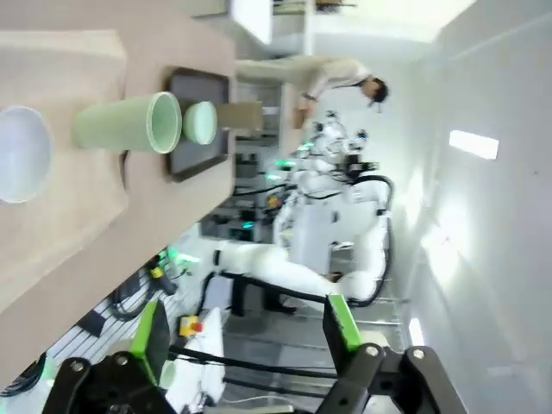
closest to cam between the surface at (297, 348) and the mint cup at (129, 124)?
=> mint cup at (129, 124)
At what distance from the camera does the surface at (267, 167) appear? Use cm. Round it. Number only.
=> 260
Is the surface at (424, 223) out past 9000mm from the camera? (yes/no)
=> No.
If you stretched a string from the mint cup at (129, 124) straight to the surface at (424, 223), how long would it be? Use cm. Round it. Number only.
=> 419
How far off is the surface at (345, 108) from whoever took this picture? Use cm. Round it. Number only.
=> 493
